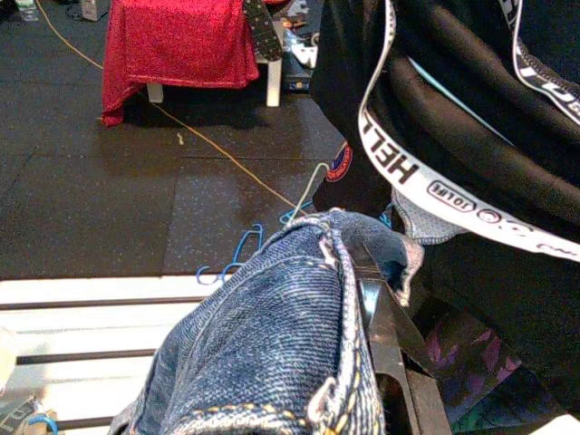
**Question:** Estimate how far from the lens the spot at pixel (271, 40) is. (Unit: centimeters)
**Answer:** It's roughly 101.4 centimeters from the lens.

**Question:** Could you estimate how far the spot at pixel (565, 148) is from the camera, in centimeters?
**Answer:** I'd say 20.9 centimeters.

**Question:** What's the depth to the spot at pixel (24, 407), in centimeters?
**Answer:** Maybe 63.8 centimeters.

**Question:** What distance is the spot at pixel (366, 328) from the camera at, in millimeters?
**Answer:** About 67 millimeters from the camera.

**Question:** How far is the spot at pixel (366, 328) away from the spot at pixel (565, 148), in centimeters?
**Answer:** My estimate is 21.0 centimeters.

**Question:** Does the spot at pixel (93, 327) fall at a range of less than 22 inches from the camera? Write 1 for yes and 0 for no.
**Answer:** 0

